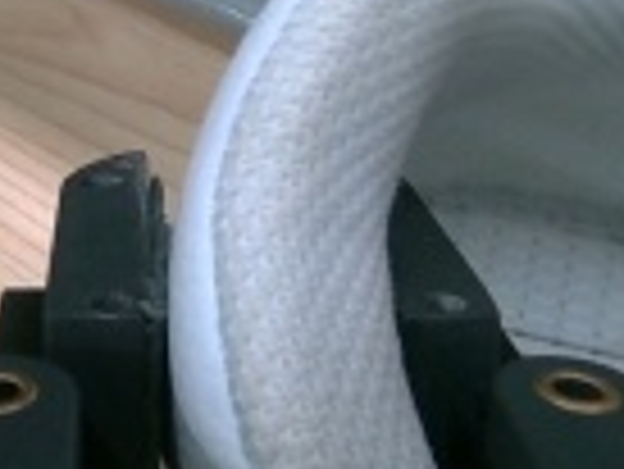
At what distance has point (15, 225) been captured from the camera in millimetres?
200

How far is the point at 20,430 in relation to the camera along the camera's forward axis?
66 millimetres

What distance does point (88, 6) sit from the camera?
0.725ft

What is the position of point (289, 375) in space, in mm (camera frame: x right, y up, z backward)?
(-2, -10, -72)

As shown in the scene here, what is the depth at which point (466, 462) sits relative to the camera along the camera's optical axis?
8.0 cm

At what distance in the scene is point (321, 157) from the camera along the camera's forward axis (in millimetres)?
80

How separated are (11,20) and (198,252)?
0.545 feet

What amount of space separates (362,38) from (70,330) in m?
0.034

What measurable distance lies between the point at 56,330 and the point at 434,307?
3.0 centimetres

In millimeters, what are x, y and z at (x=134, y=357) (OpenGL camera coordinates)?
(-14, -9, -76)

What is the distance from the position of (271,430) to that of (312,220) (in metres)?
0.017

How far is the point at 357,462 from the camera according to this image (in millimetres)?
72

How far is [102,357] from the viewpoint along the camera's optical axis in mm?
76

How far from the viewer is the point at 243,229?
76mm

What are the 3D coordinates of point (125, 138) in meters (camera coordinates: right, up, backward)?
(-0.040, 0.020, -0.205)

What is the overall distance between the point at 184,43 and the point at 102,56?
0.019m

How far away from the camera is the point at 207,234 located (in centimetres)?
7.7
